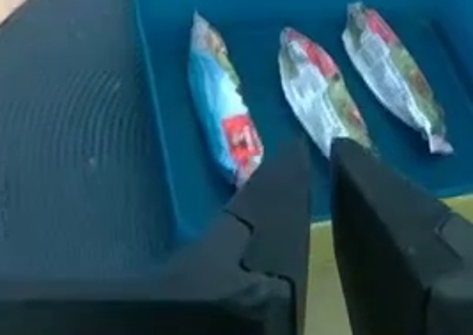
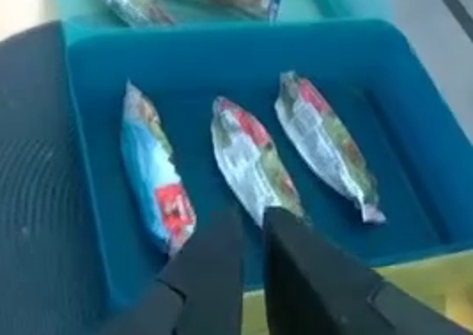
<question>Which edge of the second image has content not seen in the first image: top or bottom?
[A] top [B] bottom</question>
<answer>A</answer>
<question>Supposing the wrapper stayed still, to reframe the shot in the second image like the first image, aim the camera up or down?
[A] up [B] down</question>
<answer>B</answer>
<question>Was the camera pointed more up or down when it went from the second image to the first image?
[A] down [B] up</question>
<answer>A</answer>
